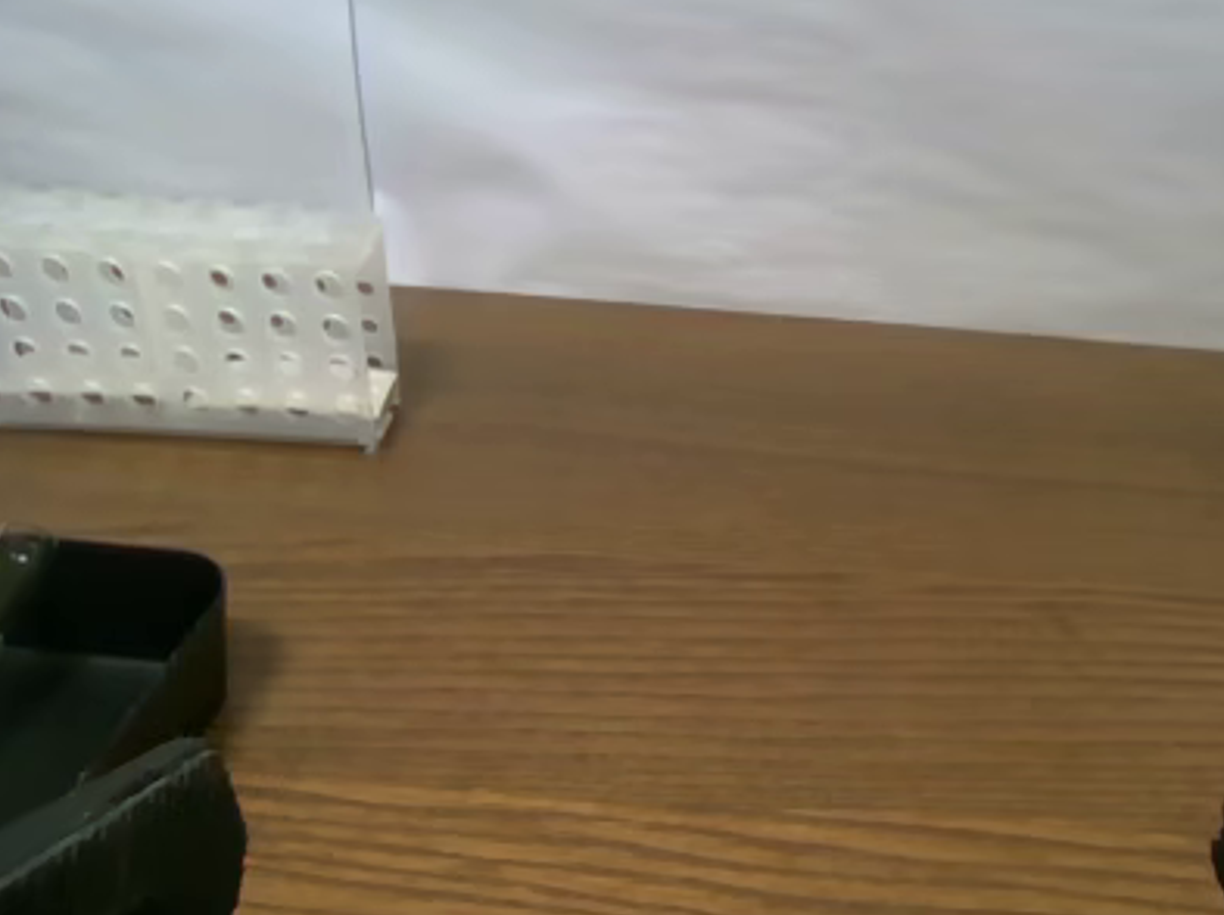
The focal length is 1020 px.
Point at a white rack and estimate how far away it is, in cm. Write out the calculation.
Position in the image: (141, 315)
Endpoints: (144, 430), (157, 204)
Apparent size = √((157 − 144)² + (430 − 204)²) = 226 px
Physical size ≈ 10.0 cm
Depth = focal length × physical size / apparent size = 1020 × 10.0 / 226 = 45.1 cm
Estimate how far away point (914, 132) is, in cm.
57.6
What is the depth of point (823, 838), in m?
0.302
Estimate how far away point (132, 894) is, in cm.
8.1
